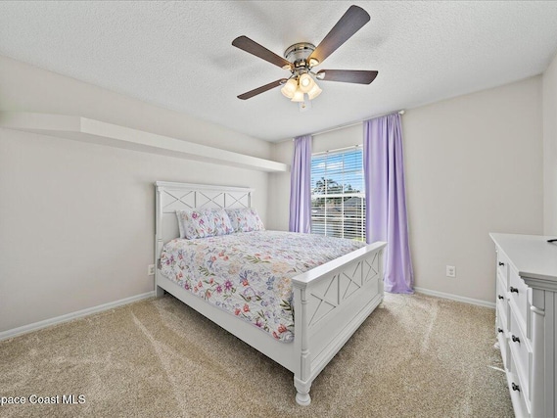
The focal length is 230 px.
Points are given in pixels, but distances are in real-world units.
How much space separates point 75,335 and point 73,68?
2.43m

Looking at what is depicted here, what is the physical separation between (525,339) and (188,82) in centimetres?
304

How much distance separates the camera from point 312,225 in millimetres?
4138

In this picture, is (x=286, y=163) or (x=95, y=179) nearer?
(x=95, y=179)

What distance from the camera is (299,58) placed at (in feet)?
5.98

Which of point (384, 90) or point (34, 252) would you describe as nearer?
point (34, 252)

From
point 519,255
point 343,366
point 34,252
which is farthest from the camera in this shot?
point 34,252

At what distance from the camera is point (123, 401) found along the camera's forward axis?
1314mm

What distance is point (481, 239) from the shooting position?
8.97 feet

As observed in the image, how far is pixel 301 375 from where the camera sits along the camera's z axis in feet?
4.47

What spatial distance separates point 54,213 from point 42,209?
9cm

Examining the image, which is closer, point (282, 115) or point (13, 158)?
point (13, 158)

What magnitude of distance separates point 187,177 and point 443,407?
10.8ft

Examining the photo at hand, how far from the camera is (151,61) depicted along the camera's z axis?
1993mm

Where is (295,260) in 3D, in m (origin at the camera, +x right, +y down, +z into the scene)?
(0.12, 0.40, 1.81)

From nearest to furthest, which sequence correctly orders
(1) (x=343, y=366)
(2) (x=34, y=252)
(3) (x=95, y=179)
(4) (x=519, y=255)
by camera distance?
1. (4) (x=519, y=255)
2. (1) (x=343, y=366)
3. (2) (x=34, y=252)
4. (3) (x=95, y=179)

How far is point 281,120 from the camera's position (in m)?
3.46

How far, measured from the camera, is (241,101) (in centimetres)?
279

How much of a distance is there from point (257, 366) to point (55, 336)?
5.95ft

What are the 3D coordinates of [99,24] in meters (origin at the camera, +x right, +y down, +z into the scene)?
(-1.29, -1.32, 1.59)

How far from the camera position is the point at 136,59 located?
77.2 inches

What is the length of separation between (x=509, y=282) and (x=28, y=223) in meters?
3.68

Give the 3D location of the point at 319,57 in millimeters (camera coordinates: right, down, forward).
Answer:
(285, -1078, 1666)
